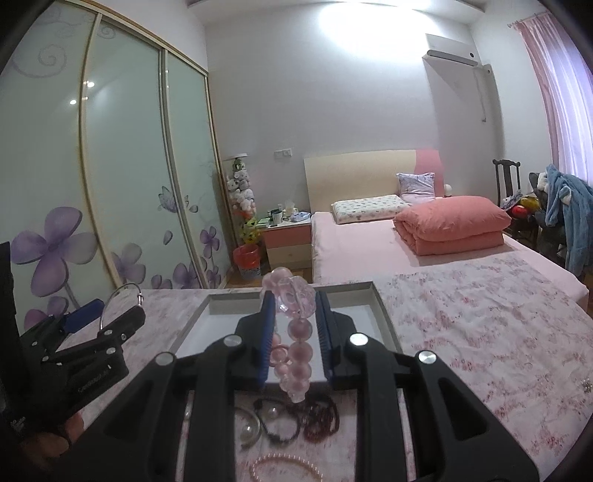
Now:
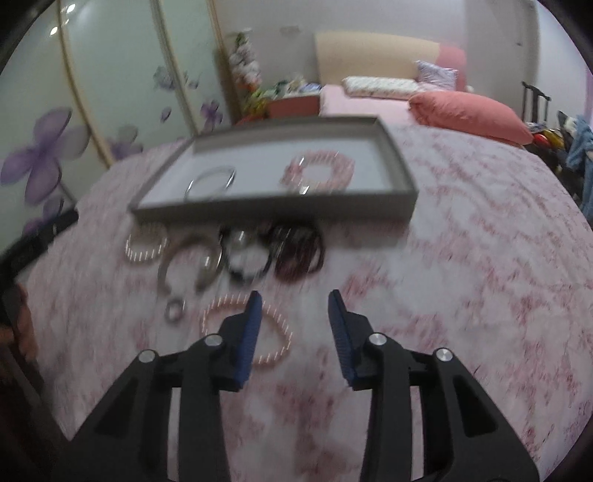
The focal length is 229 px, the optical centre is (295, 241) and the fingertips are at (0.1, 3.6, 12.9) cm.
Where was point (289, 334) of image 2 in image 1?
[320, 475]
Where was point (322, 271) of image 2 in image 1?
[339, 432]
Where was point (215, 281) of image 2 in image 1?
[257, 442]
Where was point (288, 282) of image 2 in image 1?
[314, 441]
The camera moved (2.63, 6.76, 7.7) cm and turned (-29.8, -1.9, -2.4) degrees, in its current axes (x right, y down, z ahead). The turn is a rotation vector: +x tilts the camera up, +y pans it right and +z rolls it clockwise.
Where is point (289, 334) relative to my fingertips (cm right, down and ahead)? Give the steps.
Match in image 1: (320, 475)
Lens distortion: too large to triangulate
Depth by eye ≈ 14.4 cm
Right of the camera ≈ -0.4 cm
Down from the camera ≈ 6.2 cm
From the fingertips = (right, down, depth) - fingertips = (-0.4, 6.2, 14.4) - (0.1, 3.6, 12.9) = (-0.5, 2.6, 1.5) cm
Between the fingers? no
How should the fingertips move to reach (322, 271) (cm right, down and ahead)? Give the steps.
Match in image 1: (339, 432)
Lens distortion: too large to triangulate
Depth by eye ≈ 17.4 cm
Right of the camera = (x - centre x) · depth / focal length = (322 - 295) · 17.4 / 229 = 2.1 cm
Down from the camera = (y - centre y) · depth / focal length = (271 - 241) · 17.4 / 229 = 2.3 cm
From the fingertips = (right, down, depth) - fingertips = (2.1, 2.3, 17.4) - (0.1, 3.6, 12.9) = (2.0, -1.3, 4.5) cm
Between the fingers? no
